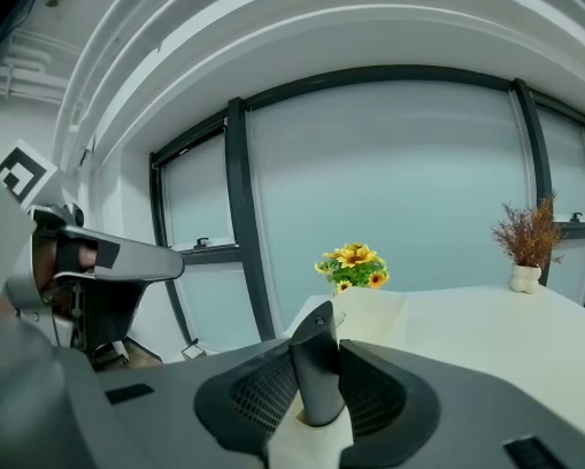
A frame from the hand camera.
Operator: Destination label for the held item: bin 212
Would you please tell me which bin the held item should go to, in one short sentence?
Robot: The held item should go to bin 212.
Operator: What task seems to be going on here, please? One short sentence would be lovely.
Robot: A gripper seems to be picking up or placing a dark grey object.
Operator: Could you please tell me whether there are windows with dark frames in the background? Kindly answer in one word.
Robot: Yes
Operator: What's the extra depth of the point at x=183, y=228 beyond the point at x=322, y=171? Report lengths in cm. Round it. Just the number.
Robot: 40
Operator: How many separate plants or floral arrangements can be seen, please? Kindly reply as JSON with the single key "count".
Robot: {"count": 2}
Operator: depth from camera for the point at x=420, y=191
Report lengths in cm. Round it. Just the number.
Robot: 68
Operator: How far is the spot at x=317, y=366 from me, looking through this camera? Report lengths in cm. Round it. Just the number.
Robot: 9
